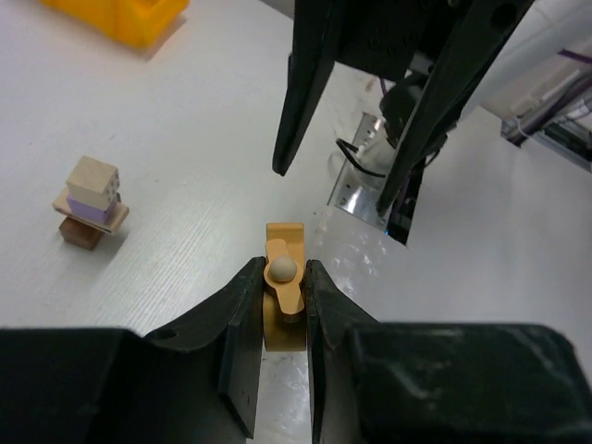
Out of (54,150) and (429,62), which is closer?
(429,62)

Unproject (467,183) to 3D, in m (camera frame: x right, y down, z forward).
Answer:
(0.286, -0.073, 0.608)

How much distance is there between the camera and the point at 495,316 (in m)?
0.501

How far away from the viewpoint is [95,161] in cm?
29.3

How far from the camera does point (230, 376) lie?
64 millimetres

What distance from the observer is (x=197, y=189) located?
43.0 centimetres

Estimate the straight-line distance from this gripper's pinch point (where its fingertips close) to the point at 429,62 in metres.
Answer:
0.122

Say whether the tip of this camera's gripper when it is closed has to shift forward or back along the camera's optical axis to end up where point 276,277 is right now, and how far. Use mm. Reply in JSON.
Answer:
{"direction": "back", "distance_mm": 23}

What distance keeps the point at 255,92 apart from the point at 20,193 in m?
0.322

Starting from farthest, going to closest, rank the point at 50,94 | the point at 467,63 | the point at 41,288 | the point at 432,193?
1. the point at 432,193
2. the point at 50,94
3. the point at 41,288
4. the point at 467,63

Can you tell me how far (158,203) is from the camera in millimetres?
405

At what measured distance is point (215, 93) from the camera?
504 millimetres

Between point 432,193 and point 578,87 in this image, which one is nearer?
point 432,193

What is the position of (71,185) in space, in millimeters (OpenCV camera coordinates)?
(-179, -33, 281)

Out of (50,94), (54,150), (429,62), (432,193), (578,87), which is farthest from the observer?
(578,87)

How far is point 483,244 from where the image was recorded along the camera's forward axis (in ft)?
1.825

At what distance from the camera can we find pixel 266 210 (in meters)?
0.450

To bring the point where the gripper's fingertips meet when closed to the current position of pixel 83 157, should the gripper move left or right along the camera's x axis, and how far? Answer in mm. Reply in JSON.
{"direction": "left", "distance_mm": 169}

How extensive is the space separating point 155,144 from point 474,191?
1.648ft

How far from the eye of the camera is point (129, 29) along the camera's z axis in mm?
467

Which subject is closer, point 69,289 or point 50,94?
point 69,289

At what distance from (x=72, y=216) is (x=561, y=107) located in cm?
76.9

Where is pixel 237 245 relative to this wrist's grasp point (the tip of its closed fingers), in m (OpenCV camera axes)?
(-0.065, 0.005, 0.266)

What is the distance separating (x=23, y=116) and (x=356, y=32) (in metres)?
0.403

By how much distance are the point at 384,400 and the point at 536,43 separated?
0.443m

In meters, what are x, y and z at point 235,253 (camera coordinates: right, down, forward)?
(-0.072, 0.031, 0.410)

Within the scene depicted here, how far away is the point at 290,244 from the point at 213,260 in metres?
0.273
